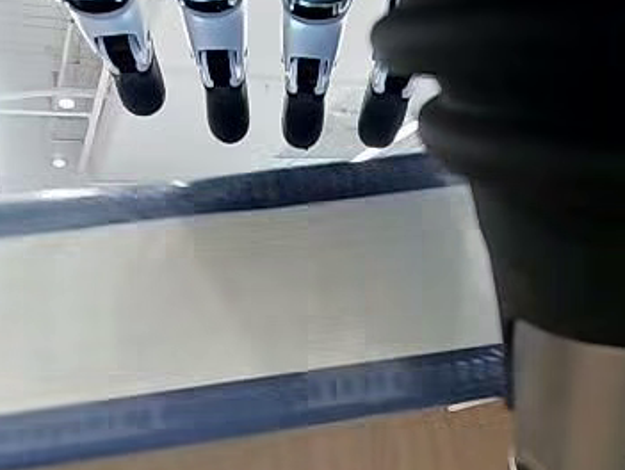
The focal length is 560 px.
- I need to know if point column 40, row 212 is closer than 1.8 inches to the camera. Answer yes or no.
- no
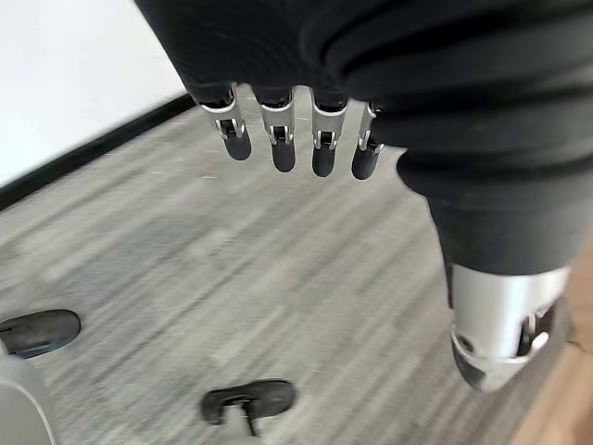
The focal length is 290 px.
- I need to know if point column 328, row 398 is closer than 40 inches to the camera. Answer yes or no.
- yes
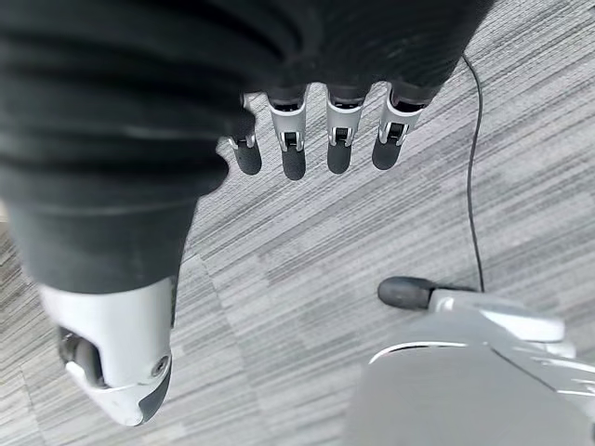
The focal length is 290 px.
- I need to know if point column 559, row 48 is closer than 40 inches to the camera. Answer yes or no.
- yes
